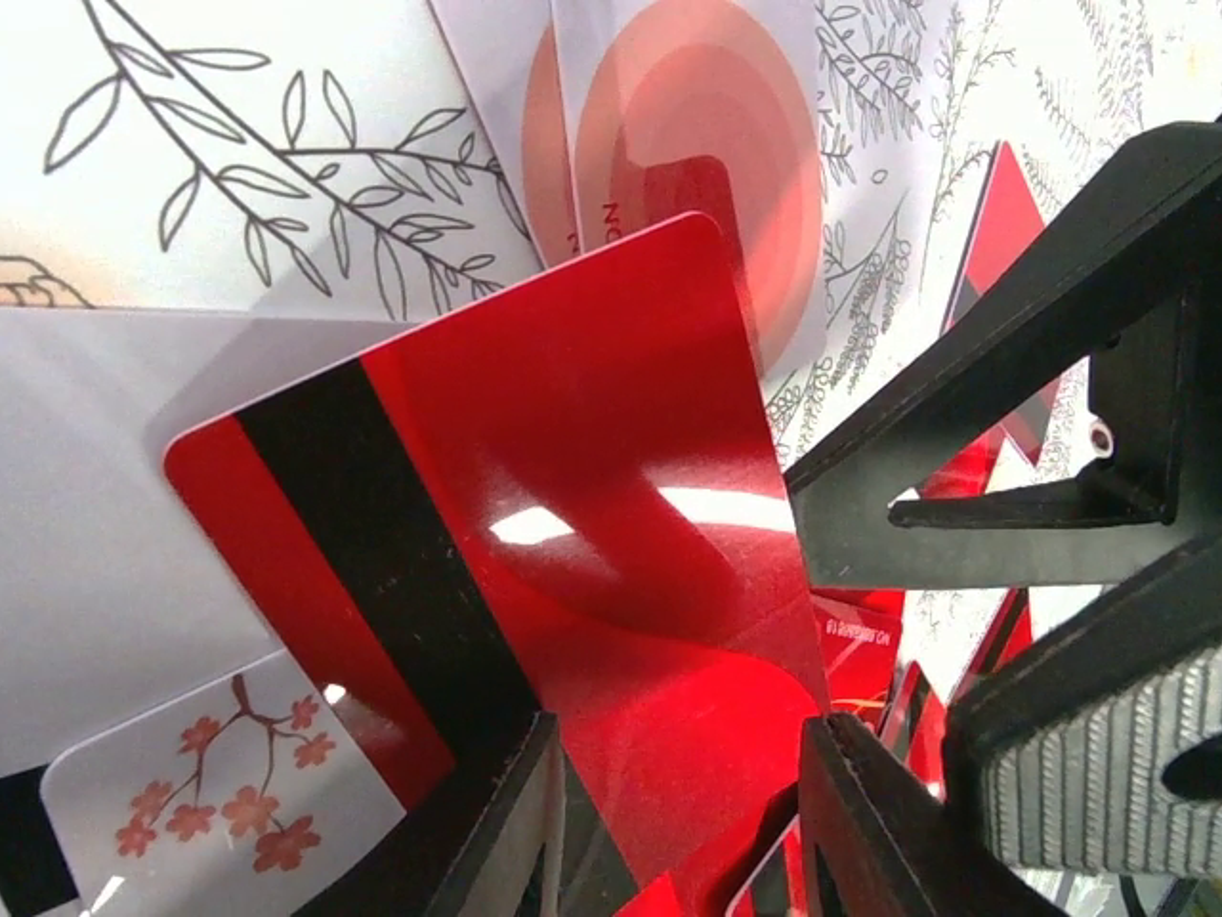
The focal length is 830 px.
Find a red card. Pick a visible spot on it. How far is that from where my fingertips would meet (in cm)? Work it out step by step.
Where the fingertips would meet: at (684, 755), depth ≈ 9.5 cm
Red card: at (493, 507), depth ≈ 8.0 cm
Ahead = object depth - fingertip depth = 8.0 - 9.5 = -1.5 cm
Right of the fingertips ≈ -1.9 cm
Down from the fingertips ≈ -3.0 cm
Distance = √(ahead² + right² + down²) = √((-1.5)² + (-1.9)² + (-3.0)²) = 3.9 cm
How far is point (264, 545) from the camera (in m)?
0.07
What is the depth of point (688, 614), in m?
0.10
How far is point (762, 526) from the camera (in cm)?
9.6
